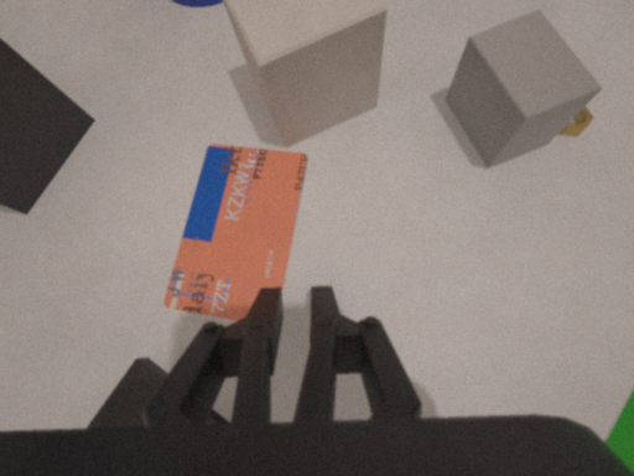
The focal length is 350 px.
distance from the nut seen at x=581, y=123 to the block seen at x=311, y=58 = 13 cm
estimated depth of pixel x=76, y=259 = 17 cm
farther target (the block seen at x=311, y=58, the card seen at x=237, y=231) = the card
estimated depth of the nut seen at x=581, y=123 = 17 cm
